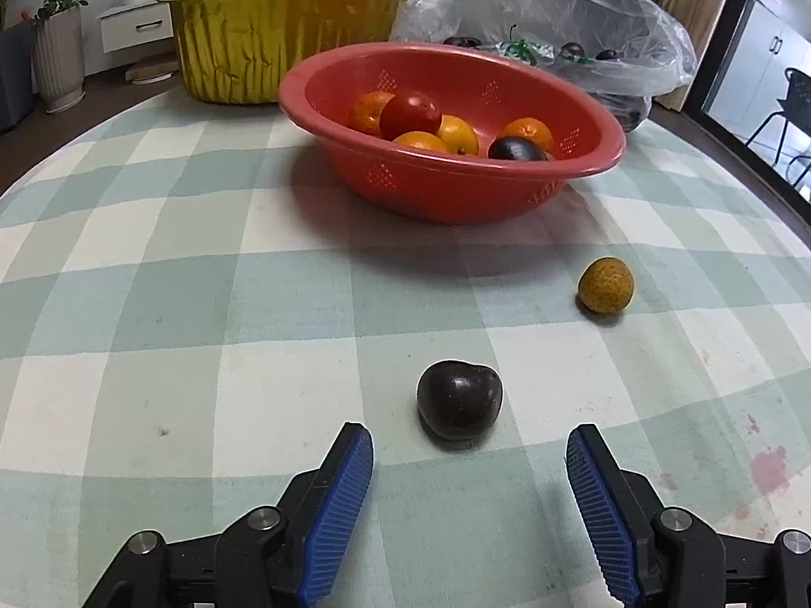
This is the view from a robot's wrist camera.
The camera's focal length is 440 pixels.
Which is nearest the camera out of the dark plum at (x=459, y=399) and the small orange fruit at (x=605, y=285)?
Should be the dark plum.

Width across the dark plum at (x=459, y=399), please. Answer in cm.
Probably around 3 cm.

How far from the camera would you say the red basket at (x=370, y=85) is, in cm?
Roughly 26 cm.

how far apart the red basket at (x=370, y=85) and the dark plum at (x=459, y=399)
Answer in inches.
They're about 9 in apart.

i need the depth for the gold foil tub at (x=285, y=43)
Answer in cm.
Around 25 cm.

